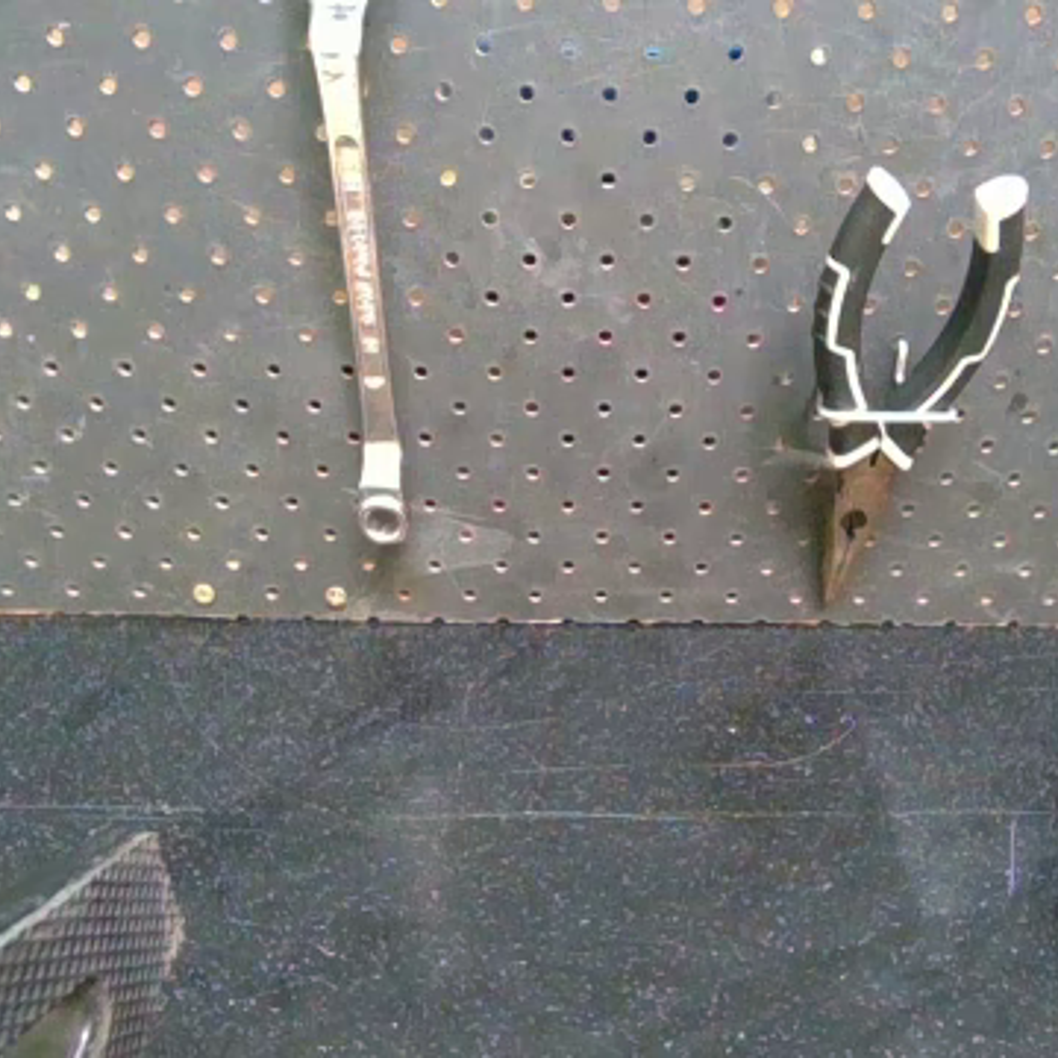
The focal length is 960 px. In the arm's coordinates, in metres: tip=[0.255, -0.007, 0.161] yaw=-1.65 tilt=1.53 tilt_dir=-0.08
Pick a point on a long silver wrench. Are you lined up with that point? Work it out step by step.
Long silver wrench: pixel (330, 57)
Going straight down, the gripper lands: below the image
Error right in the image: about -0.097 m
Error up in the image: about 0.230 m
Image right, in the arm's axes = (cos(yaw), sin(yaw)) = (cos(-1.65), sin(-1.65)) = (-0.079, -0.997)
Image up, in the arm's axes = (-sin(yaw), cos(yaw)) = (0.997, -0.079)
Move = error right * image right + error up * image up = -0.097 * (-0.079, -0.997) + 0.230 * (0.997, -0.079) = (0.237, 0.079) m
Target = tip + move = (0.255, -0.007) + (0.237, 0.079) = (0.492, 0.072) m
Distance to move = sqrt(0.237^2 + 0.079^2) = 0.250 m
Lined up (within 0.02 m)? 0.250 >= 0.02, so no
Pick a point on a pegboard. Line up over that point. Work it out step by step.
Pegboard: pixel (24, 392)
Going straight down, the gripper lands: below the image
Error right in the image: about -0.220 m
Error up in the image: about 0.237 m
Image right, in the arm's axes = (cos(yaw), sin(yaw)) = (cos(-1.65), sin(-1.65)) = (-0.079, -0.997)
Image up, in the arm's axes = (-sin(yaw), cos(yaw)) = (0.997, -0.079)
Move = error right * image right + error up * image up = -0.220 * (-0.079, -0.997) + 0.237 * (0.997, -0.079) = (0.254, 0.201) m
Target = tip + move = (0.255, -0.007) + (0.254, 0.201) = (0.509, 0.194) m
Distance to move = sqrt(0.254^2 + 0.201^2) = 0.324 m
Lined up before the move (within 0.02 m)? 0.324 >= 0.02, so no
